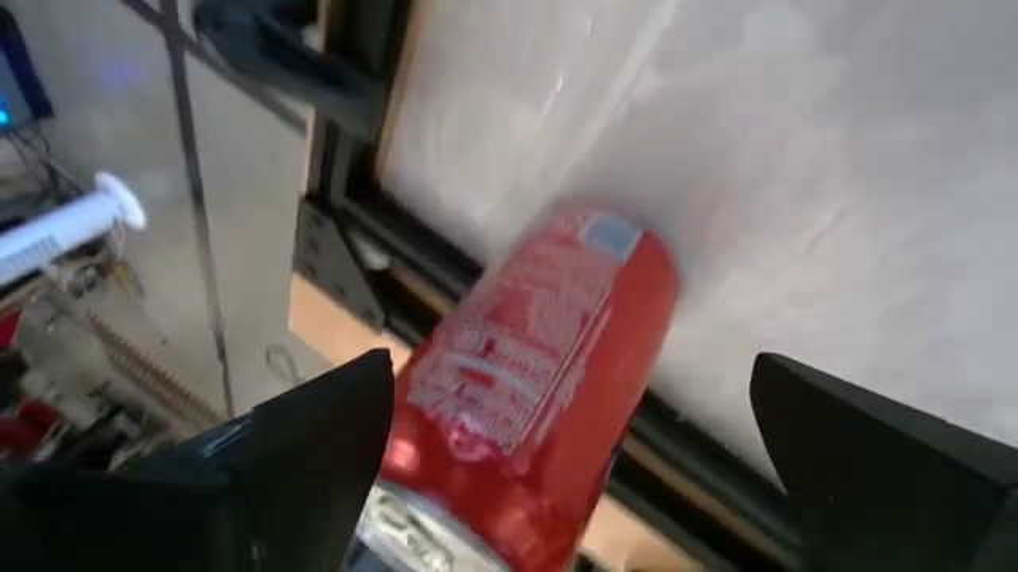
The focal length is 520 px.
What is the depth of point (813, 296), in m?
0.173
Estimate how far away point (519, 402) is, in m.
0.128
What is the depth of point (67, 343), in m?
3.942
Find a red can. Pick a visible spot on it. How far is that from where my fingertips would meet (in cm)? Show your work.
Where the fingertips would meet: at (561, 381), depth ≈ 11.0 cm
Red can: at (520, 383), depth ≈ 13.1 cm
Ahead = object depth − fingertip depth = 13.1 − 11.0 = 2.1 cm
Right of the fingertips ≈ -0.8 cm
Down from the fingertips ≈ 0.4 cm
Straight-line distance = √(ahead² + right² + down²) = √(2.1² + (-0.8)² + 0.4²) = 2.3 cm
